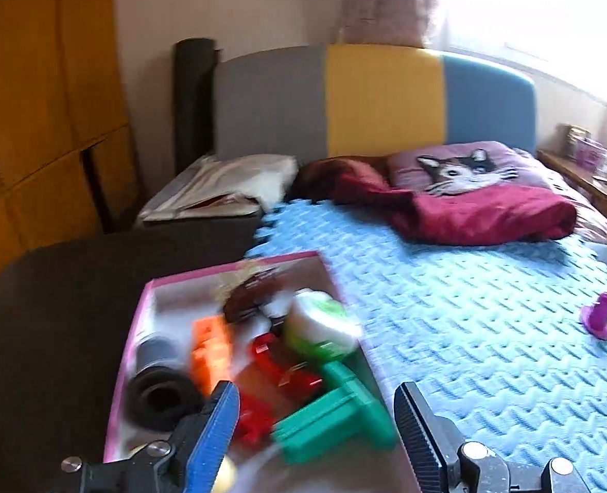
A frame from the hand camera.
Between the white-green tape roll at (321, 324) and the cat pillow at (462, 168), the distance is 73.5cm.
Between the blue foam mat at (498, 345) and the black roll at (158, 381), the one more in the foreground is the black roll.
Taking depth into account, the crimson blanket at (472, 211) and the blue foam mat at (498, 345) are 22.4cm apart.
